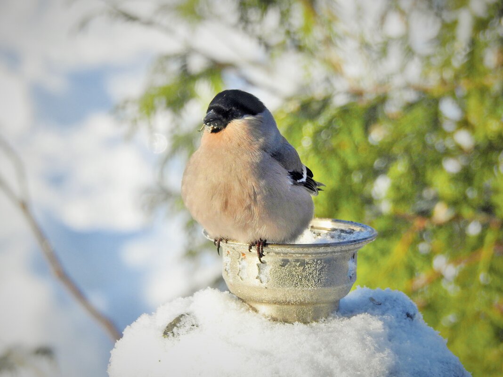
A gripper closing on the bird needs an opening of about 9.1cm.
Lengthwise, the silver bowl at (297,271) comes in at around 10.5cm.
